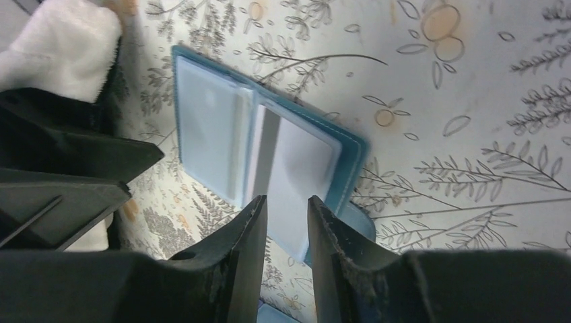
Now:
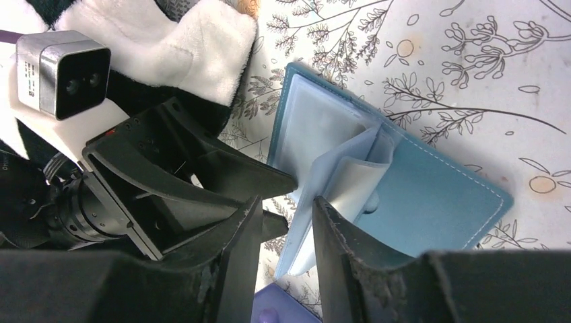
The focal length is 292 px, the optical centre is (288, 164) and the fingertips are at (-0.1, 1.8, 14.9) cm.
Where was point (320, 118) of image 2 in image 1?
[205, 97]
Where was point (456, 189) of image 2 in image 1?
[325, 140]
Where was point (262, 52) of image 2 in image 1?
[149, 42]
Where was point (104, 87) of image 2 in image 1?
out of view
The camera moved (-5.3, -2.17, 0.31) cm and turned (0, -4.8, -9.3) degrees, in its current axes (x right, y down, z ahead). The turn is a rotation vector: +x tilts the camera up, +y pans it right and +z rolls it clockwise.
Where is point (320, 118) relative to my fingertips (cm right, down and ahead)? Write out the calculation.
Match in image 1: (205, 97)
Lens distortion: small
Without the rotation = (205, 97) rotated by (0, 4.8, 9.3) degrees = (242, 88)
Shift in x = 242 - 320 = -78 px
Pixels from centre = 242 - 288 = -46 px
Depth = (focal length × move right - pixels from centre × move ahead) / shift = (292 × (-5.3) - (-46) × 0.31) / (-78) = (-1547.6 - (-14.26)) / (-78) = -1533.34 / (-78) = 19.7 cm
Right of the camera = (x - centre x) × depth / focal length = (320 - 288) × 19.7 / 292 = 2.2 cm
Down from the camera = (y - centre y) × depth / focal length = (118 - 164) × 19.7 / 292 = -3.1 cm
Offset = (right, down, depth) - fingertips = (2.2, -3.1, 19.7) - (-0.1, 1.8, 14.9) = (2.3, -4.9, 4.8) cm
If I closed now, would that point be between the fingertips? no
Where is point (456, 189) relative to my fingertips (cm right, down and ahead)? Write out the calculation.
Match in image 1: (325, 140)
Lens distortion: small
Without the rotation = (325, 140) rotated by (0, 4.8, 9.3) degrees = (354, 148)
Shift in x = 354 - 456 = -102 px
Pixels from centre = 354 - 288 = 66 px
Depth = (focal length × move right - pixels from centre × move ahead) / shift = (292 × (-5.3) - 66 × 0.31) / (-102) = (-1547.6 - 20.46) / (-102) = -1568.06 / (-102) = 15.4 cm
Right of the camera = (x - centre x) × depth / focal length = (456 - 288) × 15.4 / 292 = 8.9 cm
Down from the camera = (y - centre y) × depth / focal length = (189 - 164) × 15.4 / 292 = 1.3 cm
Offset = (right, down, depth) - fingertips = (8.9, 1.3, 15.4) - (-0.1, 1.8, 14.9) = (9.0, -0.5, 0.5) cm
If I closed now, would that point be between the fingertips? no
